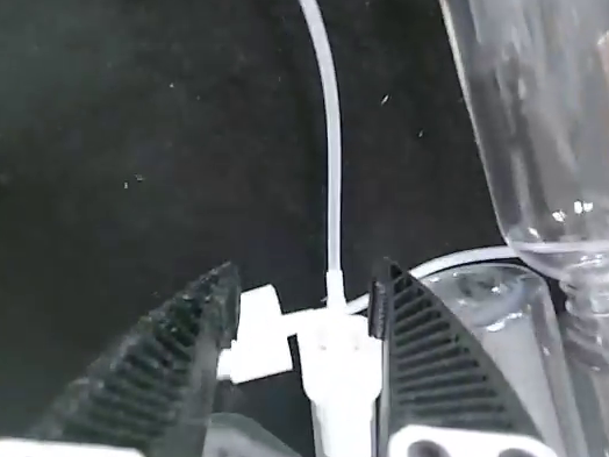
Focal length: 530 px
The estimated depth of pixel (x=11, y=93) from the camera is 139mm.
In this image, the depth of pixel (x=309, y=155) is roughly 147mm.
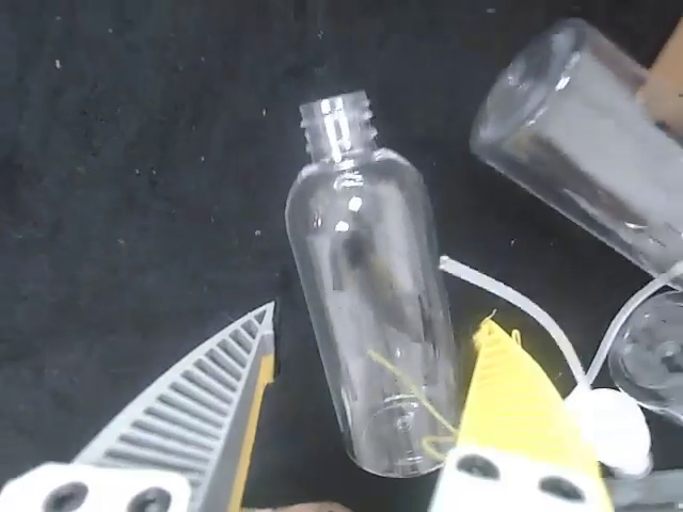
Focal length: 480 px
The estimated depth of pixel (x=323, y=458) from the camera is 188mm.
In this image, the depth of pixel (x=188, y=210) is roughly 159mm.
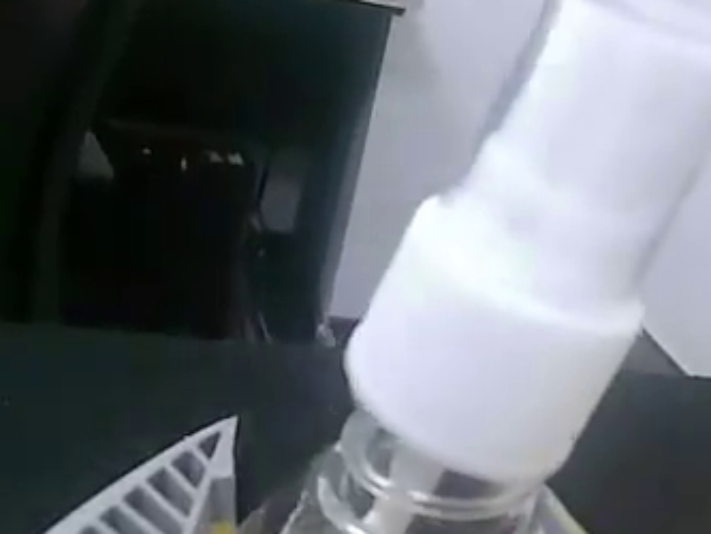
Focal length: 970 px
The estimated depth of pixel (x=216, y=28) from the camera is 1245mm.
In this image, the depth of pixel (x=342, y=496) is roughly 109mm.
